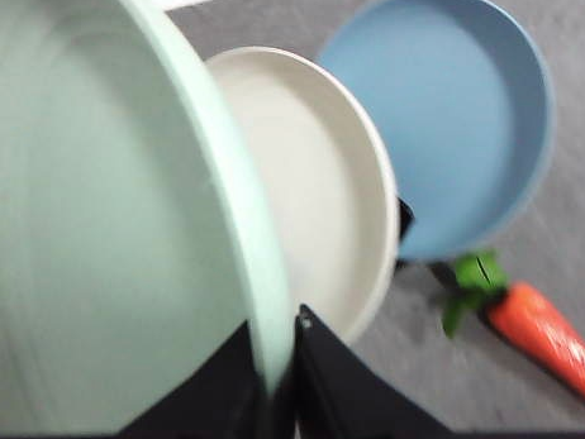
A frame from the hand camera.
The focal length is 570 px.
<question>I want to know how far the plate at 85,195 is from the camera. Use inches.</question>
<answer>7.2 inches.</answer>
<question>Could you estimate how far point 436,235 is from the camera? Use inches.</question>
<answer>16.9 inches.</answer>
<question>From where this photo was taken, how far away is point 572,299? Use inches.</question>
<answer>19.1 inches.</answer>
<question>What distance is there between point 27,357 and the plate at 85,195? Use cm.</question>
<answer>7.8 centimetres.</answer>
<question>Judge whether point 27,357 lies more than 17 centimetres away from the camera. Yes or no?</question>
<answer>Yes.</answer>
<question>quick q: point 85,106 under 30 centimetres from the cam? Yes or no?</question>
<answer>Yes.</answer>
